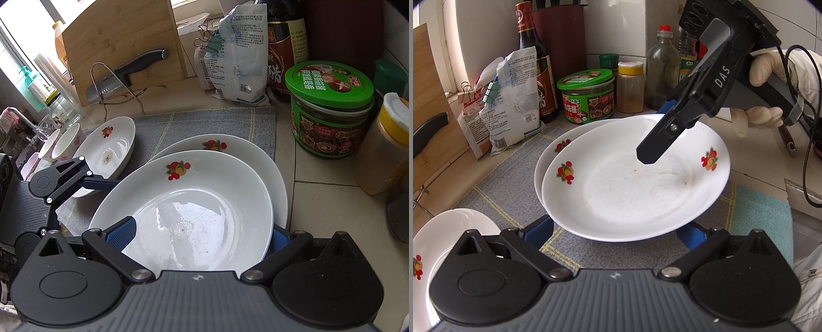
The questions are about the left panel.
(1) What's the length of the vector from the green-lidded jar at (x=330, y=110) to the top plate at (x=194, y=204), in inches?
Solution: Best guess: 5.8 inches.
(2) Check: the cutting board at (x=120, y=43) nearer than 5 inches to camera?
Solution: nope
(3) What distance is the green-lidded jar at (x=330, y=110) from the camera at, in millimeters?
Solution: 131 millimeters.
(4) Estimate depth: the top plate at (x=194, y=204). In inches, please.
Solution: 6.5 inches from the camera.
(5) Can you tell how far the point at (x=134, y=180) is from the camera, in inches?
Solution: Depth: 7.1 inches.
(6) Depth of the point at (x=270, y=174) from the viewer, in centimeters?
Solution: Roughly 15.6 centimeters.
